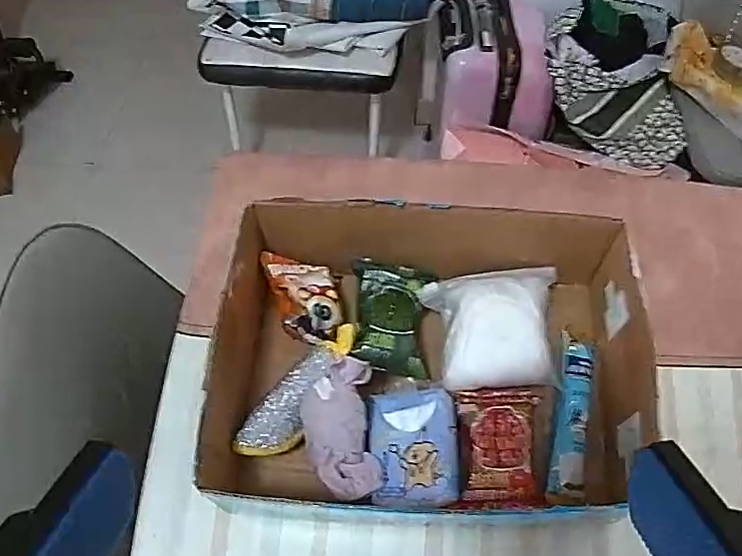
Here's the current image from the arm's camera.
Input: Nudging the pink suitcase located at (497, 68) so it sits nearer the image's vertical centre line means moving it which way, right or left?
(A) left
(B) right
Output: (A) left
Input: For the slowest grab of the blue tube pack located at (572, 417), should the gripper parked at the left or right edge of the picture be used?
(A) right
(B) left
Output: (B) left
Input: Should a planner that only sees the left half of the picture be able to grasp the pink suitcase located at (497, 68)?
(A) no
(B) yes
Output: (A) no
